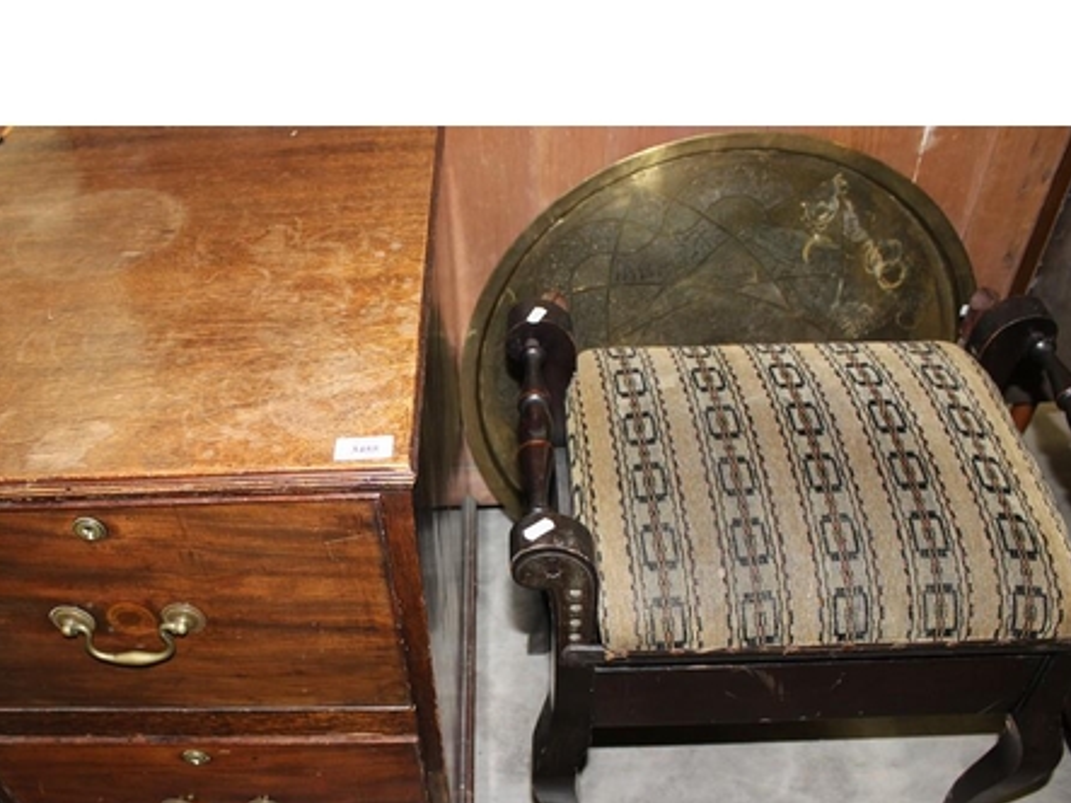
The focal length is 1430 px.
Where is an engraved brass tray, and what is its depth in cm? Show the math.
Position in the image: (719, 264)
Opposite edges: (472, 322), (941, 211)
Span in pixels = √((941 − 472)² + (322 − 211)²) = 482 px
Real span ≈ 55.6 cm
Depth = focal length × real span / span in pixels = 1430 × 55.6 / 482 = 165.0 cm
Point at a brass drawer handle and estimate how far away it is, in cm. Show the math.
Position in the image: (131, 659)
Opposite edges: (54, 625), (201, 630)
Span in pixels = √((201 − 54)² + (630 − 625)²) = 147 px
Real span ≈ 12.6 cm
Depth = focal length × real span / span in pixels = 1430 × 12.6 / 147 = 122.6 cm
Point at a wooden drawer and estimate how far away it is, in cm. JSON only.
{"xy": [223, 794], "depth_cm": 140.8}
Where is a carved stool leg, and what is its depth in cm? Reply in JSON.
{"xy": [562, 775], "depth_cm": 147.4}
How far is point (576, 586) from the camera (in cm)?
130.1
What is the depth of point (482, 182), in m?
1.627
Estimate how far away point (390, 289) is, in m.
1.261
